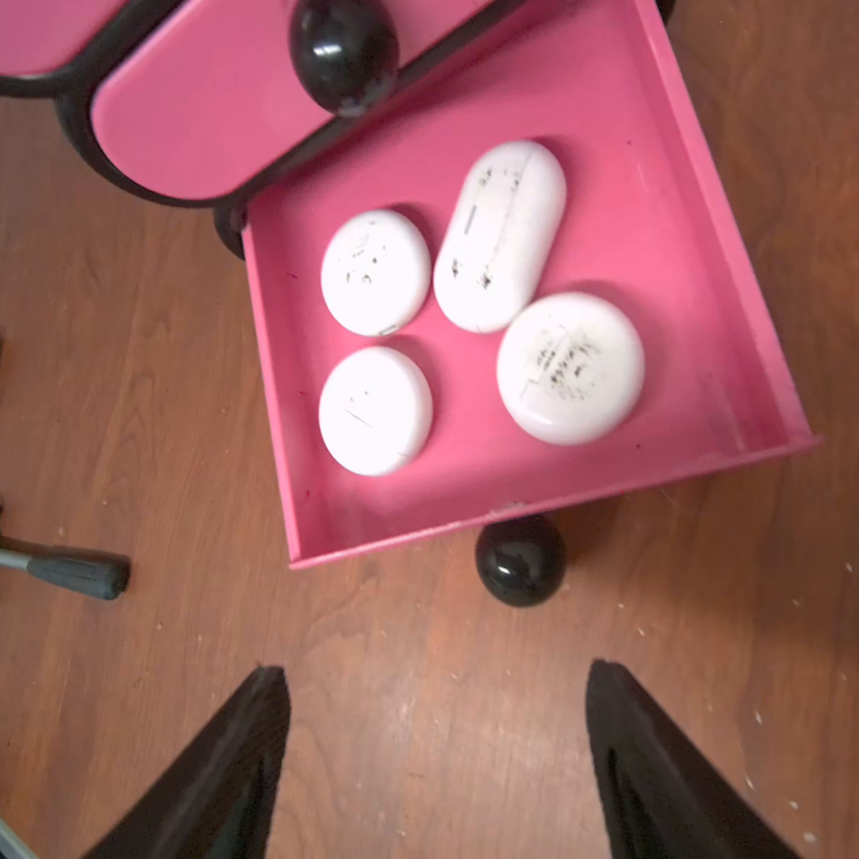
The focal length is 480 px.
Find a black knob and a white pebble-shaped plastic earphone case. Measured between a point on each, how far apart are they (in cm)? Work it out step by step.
Black knob: pixel (342, 37), depth ~ 12.7 cm
White pebble-shaped plastic earphone case: pixel (509, 210), depth ~ 17.2 cm
Offset in the image plane ~ 5.5 cm
Depth offset = 17.2 - 12.7 = 4.5 cm
Total distance = sqrt(offset in the image plane**2 + depth offset**2) = sqrt(5.5**2 + 4.5**2) = 7.1 cm
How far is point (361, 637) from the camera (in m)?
0.21
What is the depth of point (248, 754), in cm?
7.3
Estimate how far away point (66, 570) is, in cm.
28.3
